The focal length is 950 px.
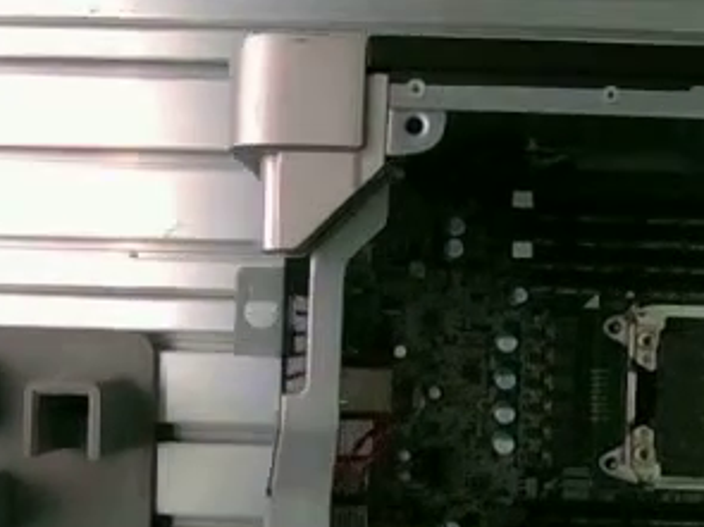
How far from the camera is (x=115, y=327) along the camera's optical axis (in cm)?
41.8

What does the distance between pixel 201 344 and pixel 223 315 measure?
0.62 inches

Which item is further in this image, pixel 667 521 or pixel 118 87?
pixel 118 87

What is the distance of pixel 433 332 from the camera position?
38.8 cm

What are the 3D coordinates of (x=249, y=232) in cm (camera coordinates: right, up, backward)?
(-4.4, 1.3, -41.8)

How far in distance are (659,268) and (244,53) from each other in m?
0.209

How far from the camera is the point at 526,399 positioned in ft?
1.255

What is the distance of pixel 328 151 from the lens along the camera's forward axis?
0.806 feet

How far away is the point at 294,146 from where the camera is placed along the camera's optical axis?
0.246m

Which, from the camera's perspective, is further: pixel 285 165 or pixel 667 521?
pixel 667 521

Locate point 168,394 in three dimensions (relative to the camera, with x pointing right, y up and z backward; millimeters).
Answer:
(-80, -57, -416)

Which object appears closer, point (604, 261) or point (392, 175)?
point (392, 175)

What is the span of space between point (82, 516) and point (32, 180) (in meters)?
0.148

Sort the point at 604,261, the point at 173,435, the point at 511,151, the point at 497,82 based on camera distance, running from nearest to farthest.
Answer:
the point at 497,82
the point at 511,151
the point at 604,261
the point at 173,435

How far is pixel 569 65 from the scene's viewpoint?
24.2 centimetres

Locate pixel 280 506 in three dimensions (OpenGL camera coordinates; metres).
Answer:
(-0.018, -0.062, -0.239)

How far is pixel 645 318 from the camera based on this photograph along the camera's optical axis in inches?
15.00

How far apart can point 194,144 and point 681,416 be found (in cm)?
23.7

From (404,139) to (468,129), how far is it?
0.022m

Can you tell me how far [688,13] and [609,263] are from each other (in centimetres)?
12.2

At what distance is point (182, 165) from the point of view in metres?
0.422

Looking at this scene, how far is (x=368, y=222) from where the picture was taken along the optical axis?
25.8cm

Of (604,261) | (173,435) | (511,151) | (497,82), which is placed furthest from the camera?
(173,435)
